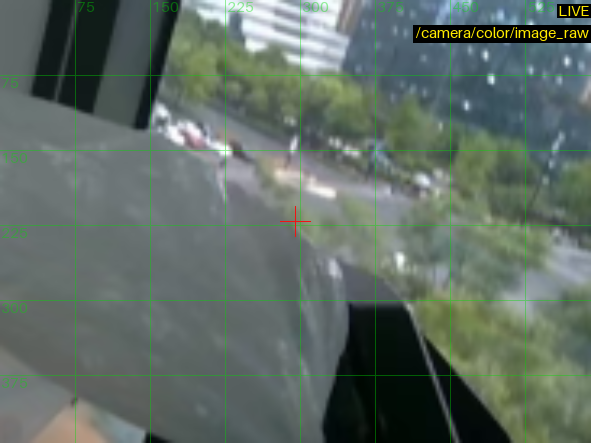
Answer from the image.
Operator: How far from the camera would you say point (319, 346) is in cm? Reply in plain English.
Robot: 7.0 cm.
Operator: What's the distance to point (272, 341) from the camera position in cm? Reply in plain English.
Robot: 6.9 cm.
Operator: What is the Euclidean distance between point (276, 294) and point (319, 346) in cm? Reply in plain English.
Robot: That's roughly 0.7 cm.
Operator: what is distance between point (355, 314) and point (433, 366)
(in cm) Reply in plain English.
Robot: 0.9 cm
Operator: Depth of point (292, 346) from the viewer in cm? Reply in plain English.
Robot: 6.9 cm or so.
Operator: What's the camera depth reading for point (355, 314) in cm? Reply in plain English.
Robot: Point (355, 314) sits about 7.3 cm away.
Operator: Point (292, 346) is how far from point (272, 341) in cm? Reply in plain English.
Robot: roughly 0.2 cm
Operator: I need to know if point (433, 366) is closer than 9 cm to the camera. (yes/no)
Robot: Yes
